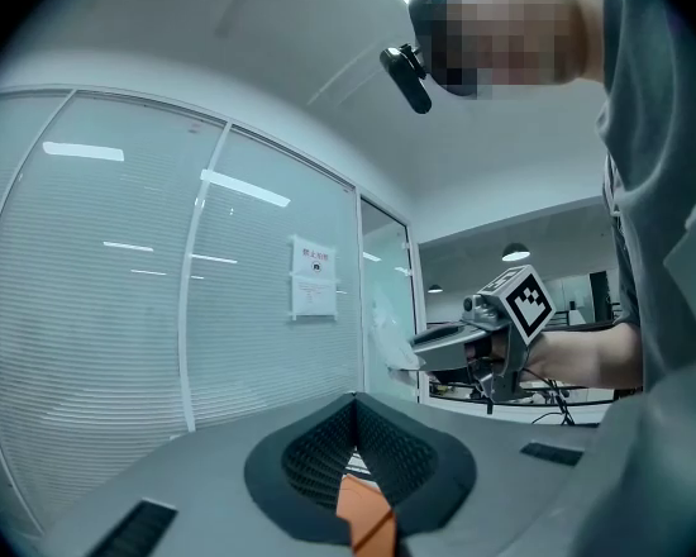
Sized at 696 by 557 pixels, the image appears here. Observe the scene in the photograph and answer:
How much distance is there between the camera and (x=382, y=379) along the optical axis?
1476 millimetres

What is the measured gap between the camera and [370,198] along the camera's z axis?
1.750m

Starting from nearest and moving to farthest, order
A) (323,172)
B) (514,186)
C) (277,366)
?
(277,366)
(323,172)
(514,186)

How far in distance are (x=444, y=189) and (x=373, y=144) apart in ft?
3.353

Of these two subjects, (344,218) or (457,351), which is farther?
(344,218)

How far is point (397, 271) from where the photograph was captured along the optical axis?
1.978 m

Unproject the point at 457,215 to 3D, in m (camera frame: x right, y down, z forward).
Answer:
(1.241, -0.737, 1.961)

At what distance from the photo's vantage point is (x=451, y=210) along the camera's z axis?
201.9 centimetres

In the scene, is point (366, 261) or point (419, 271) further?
point (419, 271)

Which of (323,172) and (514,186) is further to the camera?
(514,186)

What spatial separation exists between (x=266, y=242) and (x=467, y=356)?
3.423ft

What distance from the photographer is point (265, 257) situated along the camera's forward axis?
0.979 metres

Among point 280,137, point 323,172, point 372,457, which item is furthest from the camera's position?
point 323,172

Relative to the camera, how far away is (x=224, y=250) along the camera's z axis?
84.1 centimetres

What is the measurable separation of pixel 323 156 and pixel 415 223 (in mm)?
1438

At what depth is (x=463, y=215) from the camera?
1.909 m

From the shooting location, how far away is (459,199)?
195.9 cm

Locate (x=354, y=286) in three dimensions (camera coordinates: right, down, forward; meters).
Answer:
(0.051, 0.060, 1.401)

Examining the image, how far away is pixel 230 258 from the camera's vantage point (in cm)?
85.5

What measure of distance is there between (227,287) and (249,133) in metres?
0.982

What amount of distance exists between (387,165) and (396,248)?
3.619 feet

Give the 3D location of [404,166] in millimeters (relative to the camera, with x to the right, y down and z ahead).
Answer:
(787, -1619, 2487)

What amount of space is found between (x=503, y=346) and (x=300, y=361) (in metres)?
1.013
